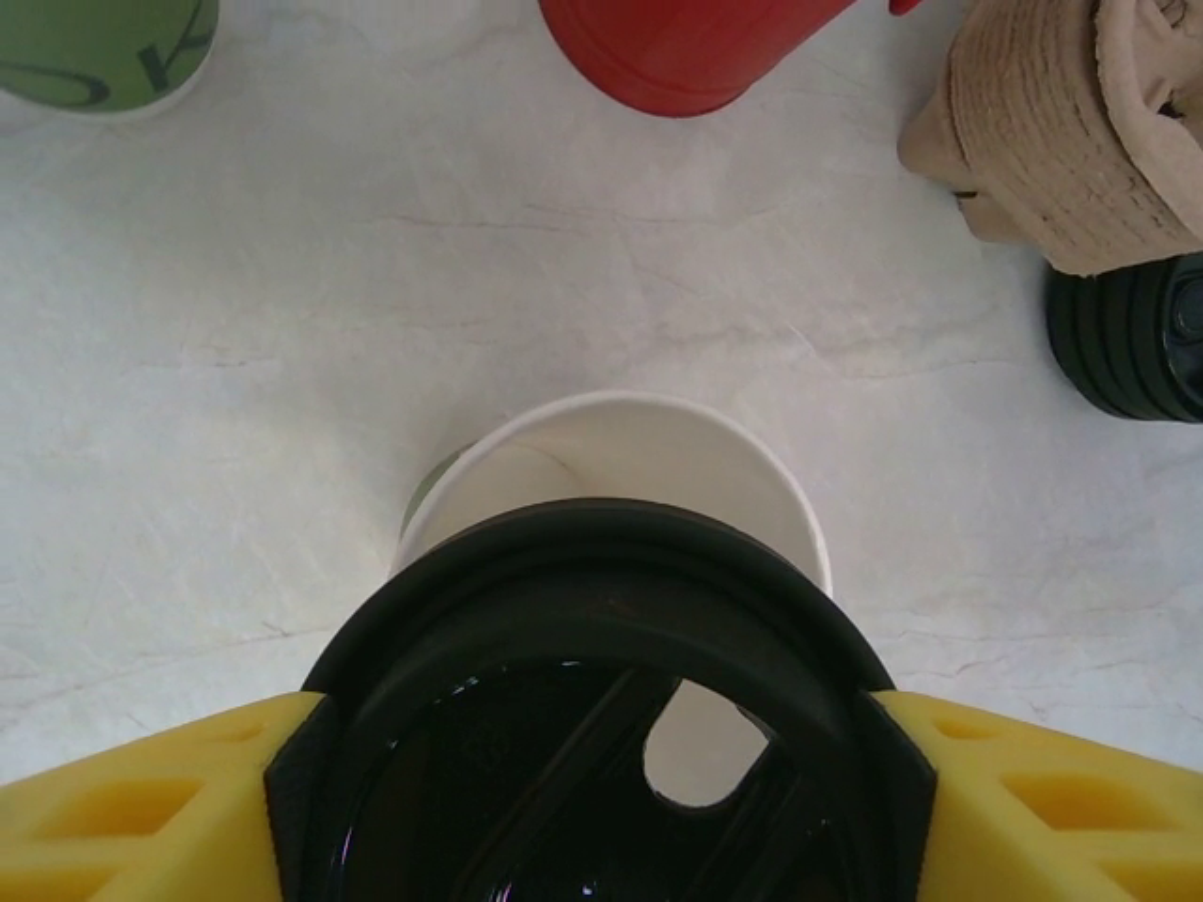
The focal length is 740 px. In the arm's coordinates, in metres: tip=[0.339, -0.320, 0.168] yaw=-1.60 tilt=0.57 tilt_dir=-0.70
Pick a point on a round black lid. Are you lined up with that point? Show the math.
Round black lid: pixel (583, 621)
Spot straight below the gripper: (597, 732)
Error right in the picture ≈ -0.005 m
Error up in the picture ≈ 0.017 m
Picture right, in the arm's axes = (cos(yaw), sin(yaw)) = (cos(-1.60), sin(-1.60)) = (-0.029, -1.000)
Picture up, in the arm's axes = (-sin(yaw), cos(yaw)) = (1.000, -0.029)
Move = error right · picture right + error up · picture up = -0.005 · (-0.029, -1.000) + 0.017 · (1.000, -0.029) = (0.017, 0.005) m
Goal = tip + move = (0.339, -0.320) + (0.017, 0.005) = (0.356, -0.315) m
Distance to move = √(0.017² + 0.005²) = 0.018 m
Lined up (within 0.02 m)? 0.018 < 0.02, so yes
